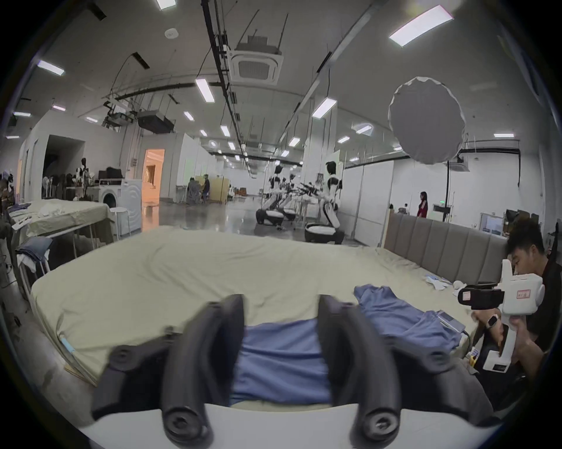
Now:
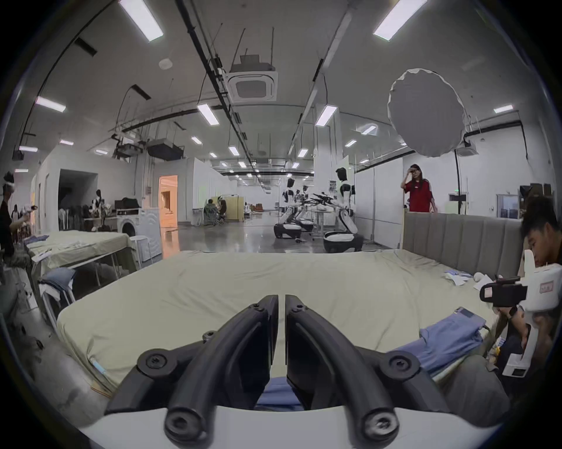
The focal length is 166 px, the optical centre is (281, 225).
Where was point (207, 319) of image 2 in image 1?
[183, 298]
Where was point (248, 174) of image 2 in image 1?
[236, 157]
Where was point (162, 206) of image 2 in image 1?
[146, 180]
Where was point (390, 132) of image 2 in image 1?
[385, 135]
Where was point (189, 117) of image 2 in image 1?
[185, 91]
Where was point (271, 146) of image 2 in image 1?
[263, 130]
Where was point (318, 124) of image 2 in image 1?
[314, 115]
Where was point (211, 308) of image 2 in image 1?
[188, 287]
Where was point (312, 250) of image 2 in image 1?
[293, 239]
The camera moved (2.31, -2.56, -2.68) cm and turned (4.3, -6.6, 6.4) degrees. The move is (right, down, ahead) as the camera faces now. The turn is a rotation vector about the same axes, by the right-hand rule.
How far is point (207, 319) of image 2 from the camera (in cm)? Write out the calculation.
Same point in image 1: (183, 298)
Lens distortion: too large to triangulate
Depth by eye: about 43.0 cm
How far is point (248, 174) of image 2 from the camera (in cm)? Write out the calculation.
Same point in image 1: (236, 157)
Lens distortion: too large to triangulate
Depth by eye: about 827.1 cm
